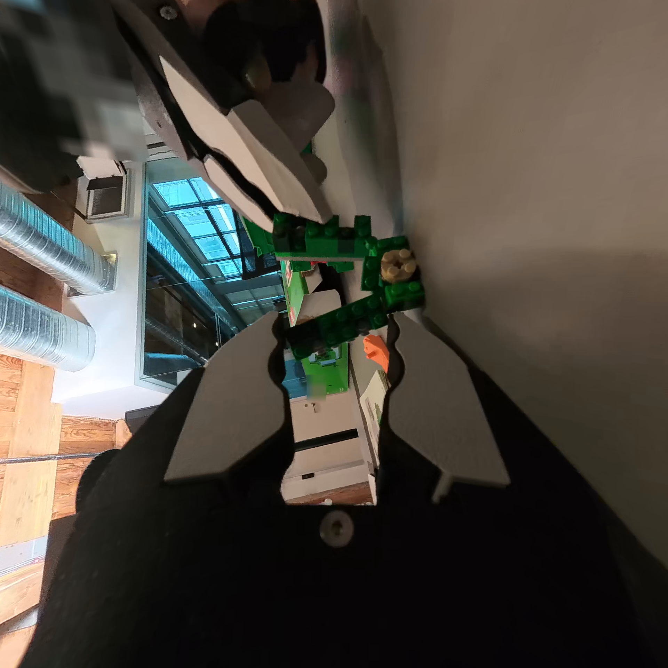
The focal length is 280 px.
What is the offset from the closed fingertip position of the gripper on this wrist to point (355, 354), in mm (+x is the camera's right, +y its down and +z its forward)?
(29, 38, 249)

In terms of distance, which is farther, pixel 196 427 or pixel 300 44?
pixel 300 44

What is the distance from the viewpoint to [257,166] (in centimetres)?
12.2

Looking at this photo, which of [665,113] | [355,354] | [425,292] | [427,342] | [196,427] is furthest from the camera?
[355,354]

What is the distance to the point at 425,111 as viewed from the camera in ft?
0.32

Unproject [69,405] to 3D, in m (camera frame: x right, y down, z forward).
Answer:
(-2.563, 0.693, 2.718)

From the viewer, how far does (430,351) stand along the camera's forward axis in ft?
0.33

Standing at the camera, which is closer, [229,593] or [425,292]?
[229,593]

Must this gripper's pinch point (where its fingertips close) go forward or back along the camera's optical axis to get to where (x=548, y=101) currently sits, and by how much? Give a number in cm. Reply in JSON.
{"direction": "back", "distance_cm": 9.0}

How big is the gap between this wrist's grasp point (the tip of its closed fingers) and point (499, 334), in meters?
0.08

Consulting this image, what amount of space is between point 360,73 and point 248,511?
0.20 meters

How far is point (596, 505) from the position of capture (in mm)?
61

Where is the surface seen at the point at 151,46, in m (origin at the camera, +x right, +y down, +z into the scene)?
(-0.075, -0.117, 0.115)

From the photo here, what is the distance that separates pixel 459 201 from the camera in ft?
0.29

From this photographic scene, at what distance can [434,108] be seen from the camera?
91 millimetres

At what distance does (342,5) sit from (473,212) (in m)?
0.17

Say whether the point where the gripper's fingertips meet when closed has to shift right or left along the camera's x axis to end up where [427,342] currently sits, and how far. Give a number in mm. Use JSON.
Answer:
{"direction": "right", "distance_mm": 35}

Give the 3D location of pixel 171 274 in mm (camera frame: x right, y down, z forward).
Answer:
(-2680, -977, 4617)

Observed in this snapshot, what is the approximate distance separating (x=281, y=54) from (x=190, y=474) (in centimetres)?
17.3

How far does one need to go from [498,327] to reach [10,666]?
3.69 m

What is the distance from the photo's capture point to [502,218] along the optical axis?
71mm

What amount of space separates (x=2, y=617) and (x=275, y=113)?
3.11 m

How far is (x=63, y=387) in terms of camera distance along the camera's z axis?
2596 millimetres

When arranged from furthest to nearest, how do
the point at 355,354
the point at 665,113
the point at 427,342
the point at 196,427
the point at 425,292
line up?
the point at 355,354, the point at 425,292, the point at 427,342, the point at 196,427, the point at 665,113

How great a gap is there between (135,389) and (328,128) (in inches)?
126.90

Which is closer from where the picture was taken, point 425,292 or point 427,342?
point 427,342

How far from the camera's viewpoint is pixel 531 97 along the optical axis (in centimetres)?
5.7
